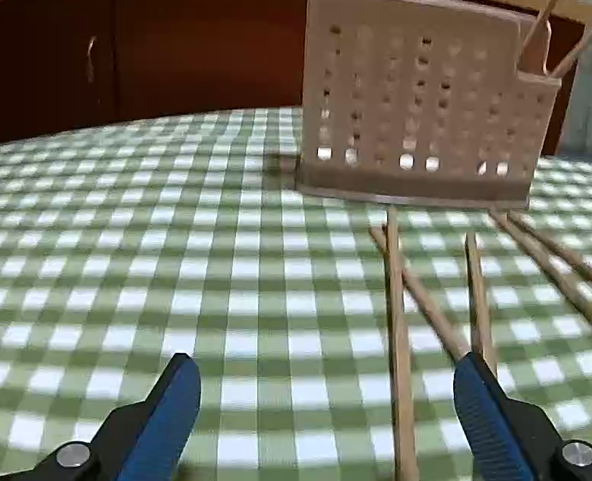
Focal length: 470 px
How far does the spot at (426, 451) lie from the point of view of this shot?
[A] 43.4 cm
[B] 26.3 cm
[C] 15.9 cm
[C] 15.9 cm
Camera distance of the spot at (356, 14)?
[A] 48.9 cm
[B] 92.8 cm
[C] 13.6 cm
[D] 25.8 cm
[D] 25.8 cm
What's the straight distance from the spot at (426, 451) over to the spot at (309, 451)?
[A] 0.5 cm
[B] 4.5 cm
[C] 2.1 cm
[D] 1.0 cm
[B] 4.5 cm
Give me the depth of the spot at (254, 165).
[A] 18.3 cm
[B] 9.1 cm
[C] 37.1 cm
[C] 37.1 cm
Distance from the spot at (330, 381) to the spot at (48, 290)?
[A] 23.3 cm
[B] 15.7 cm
[B] 15.7 cm
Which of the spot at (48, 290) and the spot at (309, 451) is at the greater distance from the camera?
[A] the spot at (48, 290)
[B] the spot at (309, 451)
[A] the spot at (48, 290)
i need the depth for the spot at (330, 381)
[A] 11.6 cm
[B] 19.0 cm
[B] 19.0 cm
